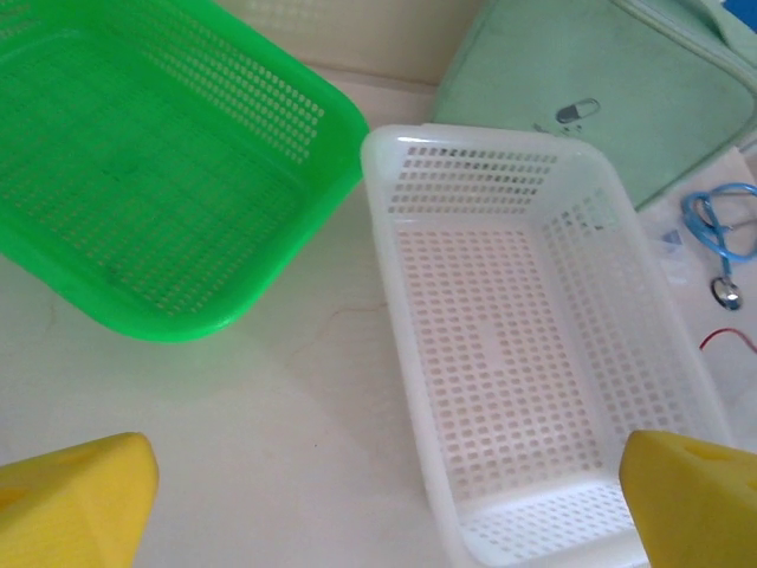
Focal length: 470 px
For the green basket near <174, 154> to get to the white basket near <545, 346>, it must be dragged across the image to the right.
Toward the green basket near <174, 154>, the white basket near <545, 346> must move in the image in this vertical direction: up.
